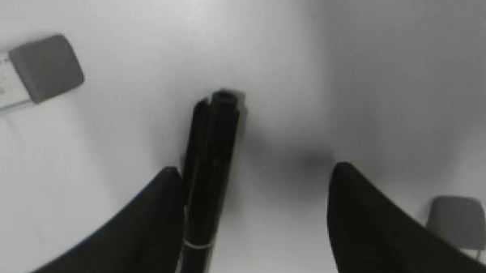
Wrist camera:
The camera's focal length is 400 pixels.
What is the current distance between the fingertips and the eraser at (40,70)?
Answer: 2.7 in.
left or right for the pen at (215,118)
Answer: Left.
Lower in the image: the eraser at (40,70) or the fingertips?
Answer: The fingertips.
